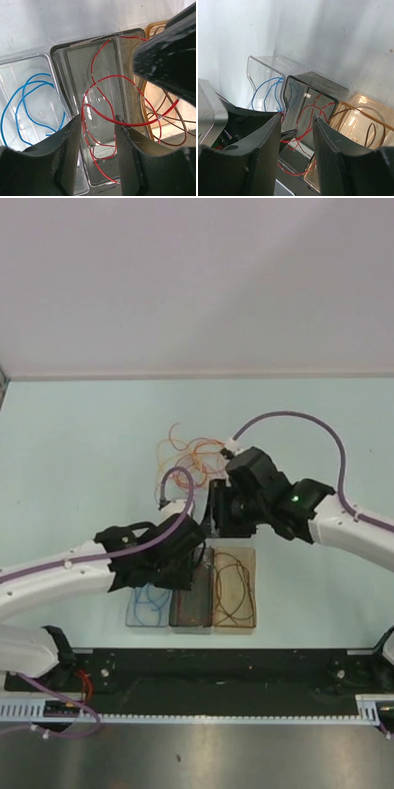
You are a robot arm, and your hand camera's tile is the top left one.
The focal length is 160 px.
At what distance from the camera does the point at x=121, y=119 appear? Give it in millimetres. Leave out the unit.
127

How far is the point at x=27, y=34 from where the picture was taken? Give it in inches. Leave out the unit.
6.8

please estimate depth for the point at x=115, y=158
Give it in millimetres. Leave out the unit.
253

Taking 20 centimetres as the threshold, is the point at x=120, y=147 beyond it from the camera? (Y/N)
N

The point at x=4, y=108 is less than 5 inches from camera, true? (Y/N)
N

